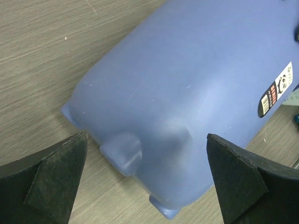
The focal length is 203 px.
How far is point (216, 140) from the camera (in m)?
0.129
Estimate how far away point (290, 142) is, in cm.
50.5
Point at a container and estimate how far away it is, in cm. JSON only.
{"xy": [185, 84], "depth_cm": 18.1}
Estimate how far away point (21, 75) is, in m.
0.319
